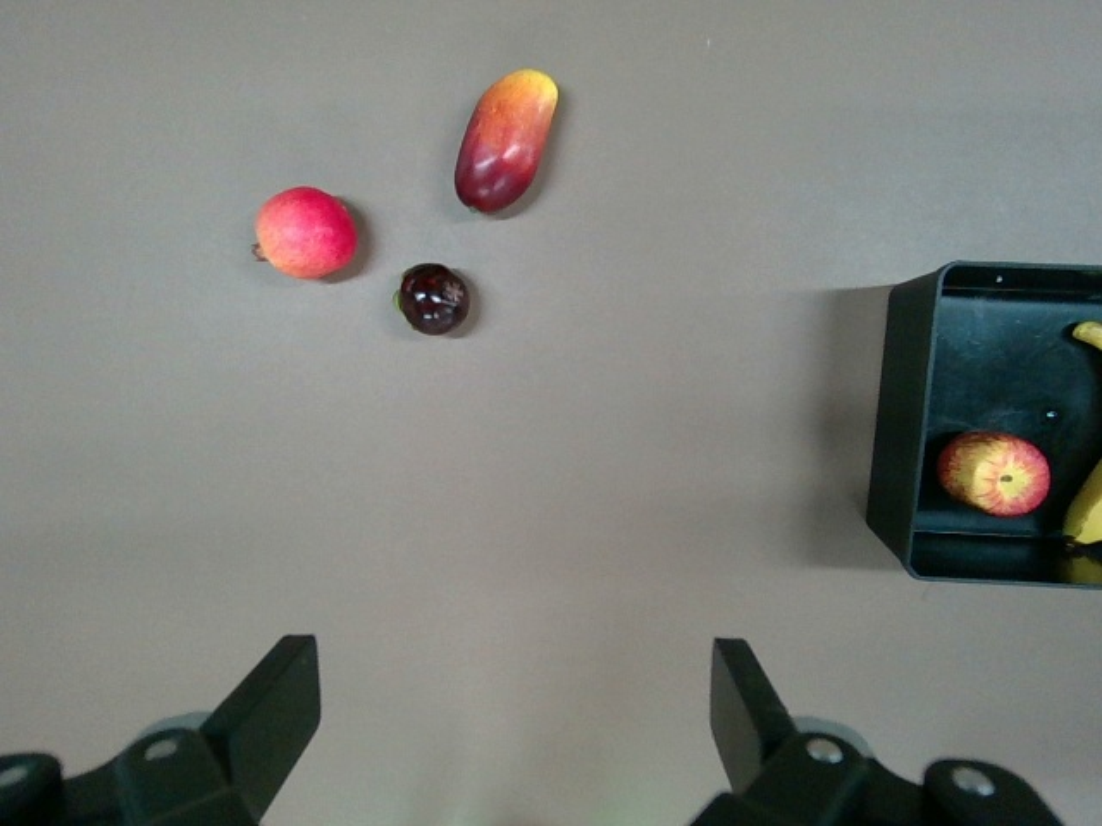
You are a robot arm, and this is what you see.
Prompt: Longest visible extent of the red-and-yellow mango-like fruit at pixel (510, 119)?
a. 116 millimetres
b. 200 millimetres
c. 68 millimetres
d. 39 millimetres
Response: a. 116 millimetres

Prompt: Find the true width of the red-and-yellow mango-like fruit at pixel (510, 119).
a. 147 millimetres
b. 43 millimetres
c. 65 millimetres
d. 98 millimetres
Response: c. 65 millimetres

